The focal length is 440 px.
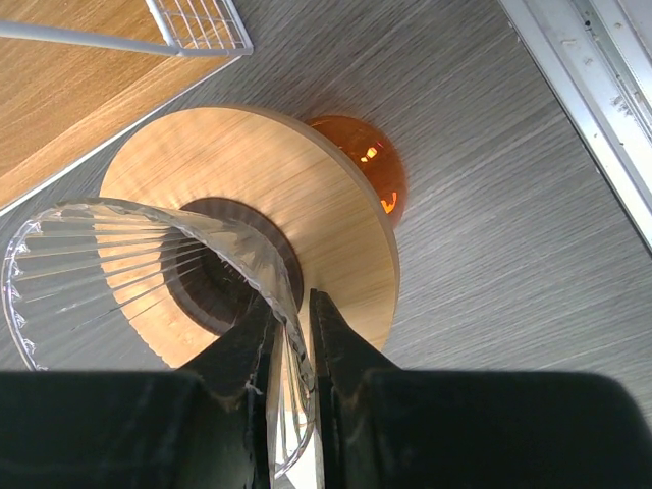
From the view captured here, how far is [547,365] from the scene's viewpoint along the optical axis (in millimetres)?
293

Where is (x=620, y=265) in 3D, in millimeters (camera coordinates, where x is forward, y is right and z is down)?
(257, 168, 12)

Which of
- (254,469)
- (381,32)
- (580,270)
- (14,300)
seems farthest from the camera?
(580,270)

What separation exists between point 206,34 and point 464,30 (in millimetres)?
145

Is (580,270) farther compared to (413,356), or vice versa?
(413,356)

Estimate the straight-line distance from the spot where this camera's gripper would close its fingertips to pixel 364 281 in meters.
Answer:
0.023

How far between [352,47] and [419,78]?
0.042m

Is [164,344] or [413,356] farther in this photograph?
[413,356]

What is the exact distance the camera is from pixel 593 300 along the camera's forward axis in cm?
26.8

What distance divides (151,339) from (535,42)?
23.2cm

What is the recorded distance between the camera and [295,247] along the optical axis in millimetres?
147

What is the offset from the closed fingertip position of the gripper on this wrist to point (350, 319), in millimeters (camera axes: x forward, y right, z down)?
(3, 18, 8)

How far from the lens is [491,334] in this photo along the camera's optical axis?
29.6 cm

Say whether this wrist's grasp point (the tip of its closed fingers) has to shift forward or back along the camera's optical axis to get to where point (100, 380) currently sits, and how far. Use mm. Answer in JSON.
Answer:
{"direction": "back", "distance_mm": 117}

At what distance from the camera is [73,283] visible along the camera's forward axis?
0.476 ft

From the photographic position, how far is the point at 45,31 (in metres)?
0.132

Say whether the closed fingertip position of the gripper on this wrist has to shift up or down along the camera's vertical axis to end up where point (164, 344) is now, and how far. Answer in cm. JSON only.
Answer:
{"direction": "down", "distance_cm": 2.3}

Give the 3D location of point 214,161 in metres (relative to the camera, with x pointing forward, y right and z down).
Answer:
(0.143, -0.037, -0.027)

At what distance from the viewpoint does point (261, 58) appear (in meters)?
0.266

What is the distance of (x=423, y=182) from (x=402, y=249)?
46mm

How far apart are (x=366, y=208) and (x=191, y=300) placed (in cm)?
7.7

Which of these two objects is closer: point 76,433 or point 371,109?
point 76,433

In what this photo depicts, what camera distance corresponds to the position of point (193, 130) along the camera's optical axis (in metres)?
0.143

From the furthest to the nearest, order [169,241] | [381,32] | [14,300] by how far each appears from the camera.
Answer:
1. [381,32]
2. [169,241]
3. [14,300]

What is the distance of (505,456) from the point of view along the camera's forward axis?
0.100 ft

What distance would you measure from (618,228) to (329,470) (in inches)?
9.76

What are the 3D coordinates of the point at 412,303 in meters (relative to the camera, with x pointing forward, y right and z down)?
(0.304, 0.058, 0.040)
